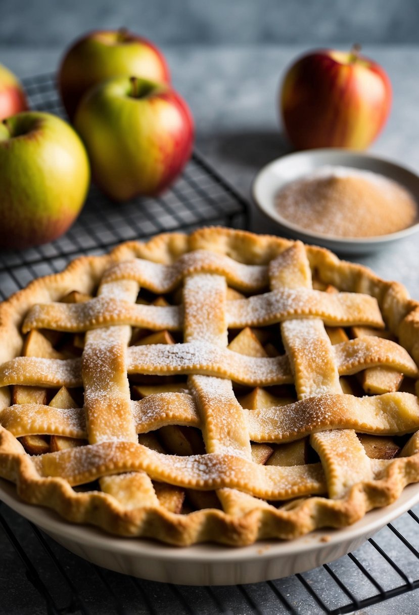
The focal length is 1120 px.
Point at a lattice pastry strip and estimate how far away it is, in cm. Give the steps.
Location: (319, 379)
Endpoints: (284, 253), (345, 493)
Span in pixels = √((345 - 284)² + (493 - 253)²) = 248 px
Real span ≈ 13.3 cm
Depth = focal length × real span / span in pixels = 1120 × 13.3 / 248 = 60.1 cm
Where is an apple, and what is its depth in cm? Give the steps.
Location: (134, 136)
Endpoints: (117, 78), (151, 193)
Span in pixels = √((151 - 117)² + (193 - 78)²) = 120 px
Real span ≈ 8.6 cm
Depth = focal length × real span / span in pixels = 1120 × 8.6 / 120 = 80.3 cm
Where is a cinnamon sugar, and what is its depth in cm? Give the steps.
Location: (347, 204)
Endpoints: (277, 199), (417, 210)
Span in pixels = √((417 - 277)² + (210 - 199)²) = 140 px
Real span ≈ 9.9 cm
Depth = focal length × real span / span in pixels = 1120 × 9.9 / 140 = 79.2 cm
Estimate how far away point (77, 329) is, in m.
0.629
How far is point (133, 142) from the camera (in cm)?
78.6
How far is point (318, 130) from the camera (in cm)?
87.5
